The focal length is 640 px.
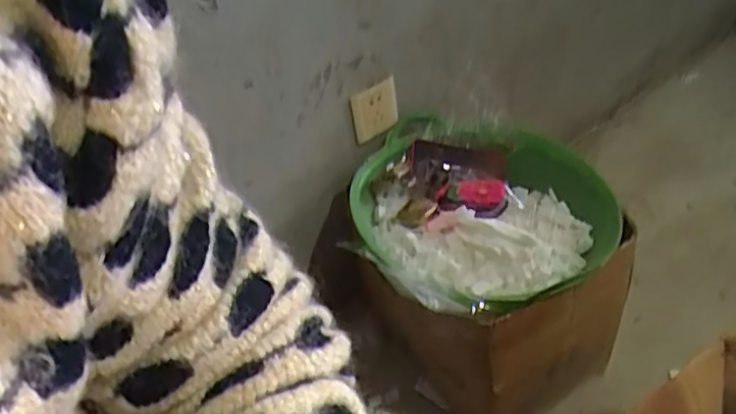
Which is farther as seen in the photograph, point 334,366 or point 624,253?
point 624,253

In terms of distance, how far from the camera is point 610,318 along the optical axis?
947 mm

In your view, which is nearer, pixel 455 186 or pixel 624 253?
pixel 624 253

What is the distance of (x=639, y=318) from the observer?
3.698ft

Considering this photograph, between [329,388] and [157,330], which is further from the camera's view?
[329,388]

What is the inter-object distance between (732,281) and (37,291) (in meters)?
1.432

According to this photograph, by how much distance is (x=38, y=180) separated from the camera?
6.67 inches

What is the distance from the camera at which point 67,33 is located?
0.178 meters

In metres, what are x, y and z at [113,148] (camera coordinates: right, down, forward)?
(-0.076, -0.017, 0.189)

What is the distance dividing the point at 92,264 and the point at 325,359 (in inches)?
4.77

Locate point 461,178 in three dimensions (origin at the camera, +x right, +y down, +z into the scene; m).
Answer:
(0.146, -0.045, 0.991)

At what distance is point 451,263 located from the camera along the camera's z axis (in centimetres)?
87.5

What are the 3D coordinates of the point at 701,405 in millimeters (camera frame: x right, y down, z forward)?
(383, 228, 731)

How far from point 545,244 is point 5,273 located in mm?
850

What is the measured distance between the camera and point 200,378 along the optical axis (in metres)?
0.269

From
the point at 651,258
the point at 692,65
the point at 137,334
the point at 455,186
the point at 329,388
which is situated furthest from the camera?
the point at 692,65

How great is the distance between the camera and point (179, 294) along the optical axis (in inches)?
9.59

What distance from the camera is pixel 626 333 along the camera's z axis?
1141 millimetres

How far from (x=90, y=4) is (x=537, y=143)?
3.032 feet

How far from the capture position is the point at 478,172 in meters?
1.025

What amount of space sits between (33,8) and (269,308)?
0.516ft

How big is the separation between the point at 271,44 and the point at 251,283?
2.275 ft

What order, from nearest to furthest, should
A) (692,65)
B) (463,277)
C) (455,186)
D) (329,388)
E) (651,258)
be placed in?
1. (329,388)
2. (463,277)
3. (455,186)
4. (651,258)
5. (692,65)
